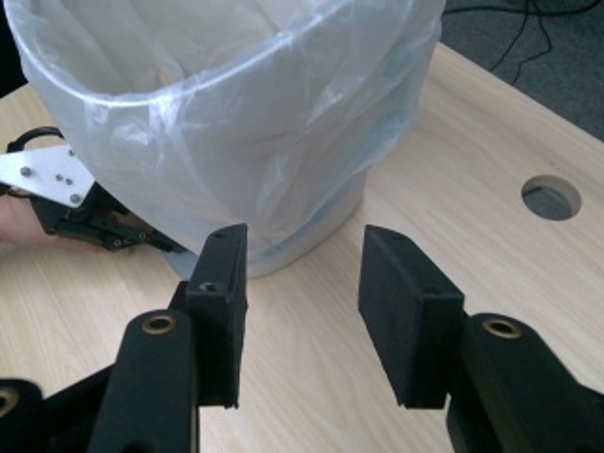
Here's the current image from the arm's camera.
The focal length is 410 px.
Prompt: Could you figure out which of the point at (429, 27) and the bin at (242, 121) is farther away? Answer in a sentence.
Response: The more distant is the point at (429, 27).

Prompt: If I'm looking through this camera, how far away is the point at (314, 278)? Answer in a sentence.
Response: I'd estimate 377 mm.

Prompt: Tell me how far into the scene the point at (97, 133) sits, measured from the camera. Tell me briefly.
Response: 172 mm from the camera.

Prompt: Is it the point at (536, 31) or the point at (95, 327) that's closer to the camera? Tell me briefly.
Response: Going with the point at (95, 327).

Prompt: Does the point at (70, 116) sit beyond the 400 mm mark from the camera? Write 1 for yes and 0 for no.
Response: 0

Prompt: Along the viewing direction, how far away is the point at (78, 97)? Tell me briefly.
Response: Around 166 mm.

Prompt: What's the as-the-crow-flies distance from the point at (97, 133) to the bin at (242, 121)? Tell me briefly.
Response: Looks like 64 mm.

